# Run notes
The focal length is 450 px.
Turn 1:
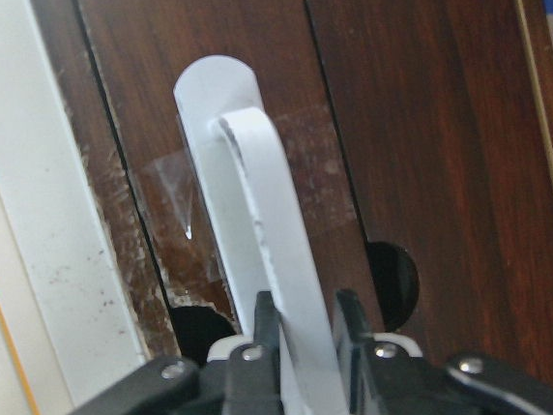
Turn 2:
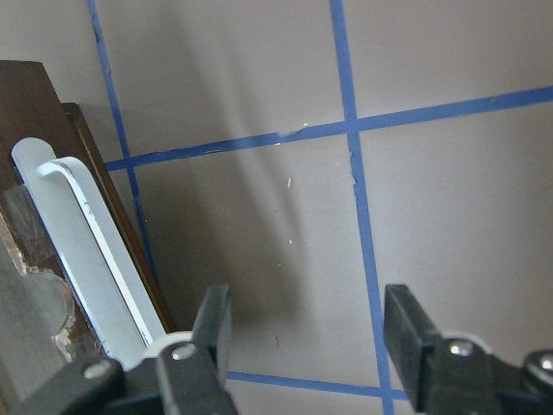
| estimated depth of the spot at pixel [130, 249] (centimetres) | 46.6 |
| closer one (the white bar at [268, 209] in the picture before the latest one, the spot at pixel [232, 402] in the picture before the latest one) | spot at pixel [232, 402] in the picture before the latest one |
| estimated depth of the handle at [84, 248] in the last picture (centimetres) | 29.1 |
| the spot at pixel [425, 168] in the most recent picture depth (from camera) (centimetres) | 33.3 |
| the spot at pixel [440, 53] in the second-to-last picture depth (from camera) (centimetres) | 18.7 |
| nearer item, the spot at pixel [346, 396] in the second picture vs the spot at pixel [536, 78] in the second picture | spot at pixel [536, 78] in the second picture |
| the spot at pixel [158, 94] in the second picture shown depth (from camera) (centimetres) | 41.9 |
